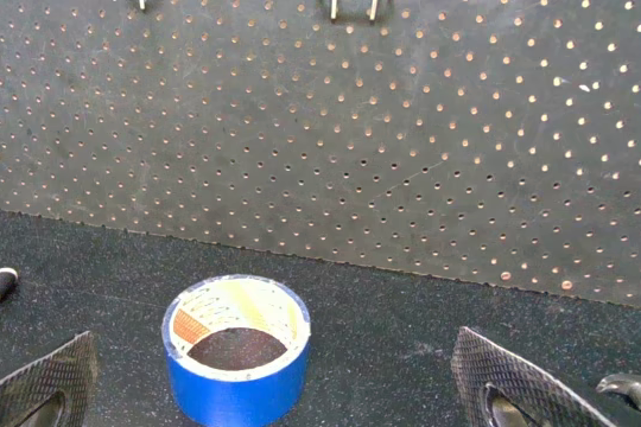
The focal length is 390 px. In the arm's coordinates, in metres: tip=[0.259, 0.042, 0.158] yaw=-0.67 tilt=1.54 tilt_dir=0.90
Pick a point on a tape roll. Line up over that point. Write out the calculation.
Tape roll: pixel (239, 349)
Going straight down, the gripper lands: below the image
Offset right in the image: about -0.023 m
Offset up in the image: about 0.127 m
Image right, in the arm's axes = (cos(yaw), sin(yaw)) = (cos(-0.67), sin(-0.67)) = (0.784, -0.621)
Image up, in the arm's axes = (-sin(yaw), cos(yaw)) = (0.621, 0.784)
Move = offset right * image right + offset up * image up = -0.023 * (0.784, -0.621) + 0.127 * (0.621, 0.784) = (0.061, 0.114) m
Target = tip + move = (0.259, 0.042) + (0.061, 0.114) = (0.320, 0.156) m
Distance to move = sqrt(0.061^2 + 0.114^2) = 0.129 m
Lined up already (within 0.02 m)? 0.129 >= 0.02, so no
